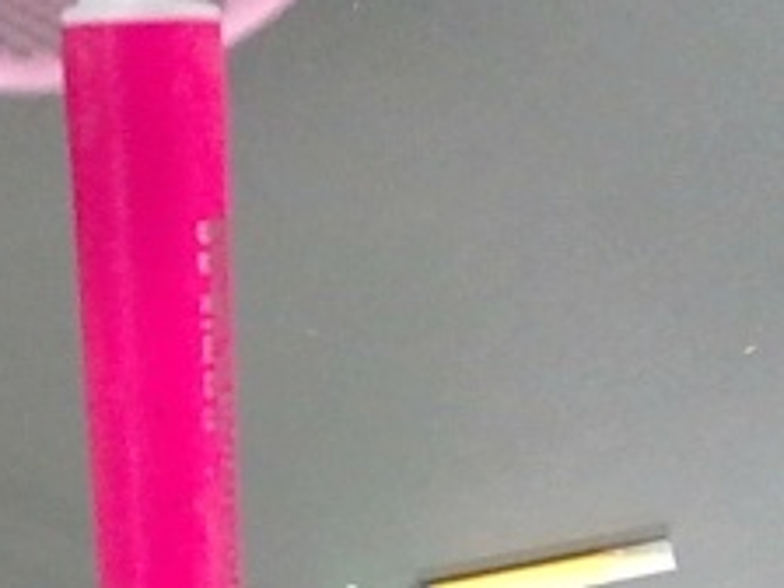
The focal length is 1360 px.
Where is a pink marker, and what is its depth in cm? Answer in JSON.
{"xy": [141, 36], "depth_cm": 12.4}
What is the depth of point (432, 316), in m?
0.47
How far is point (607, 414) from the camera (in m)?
0.55
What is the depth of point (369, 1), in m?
0.33
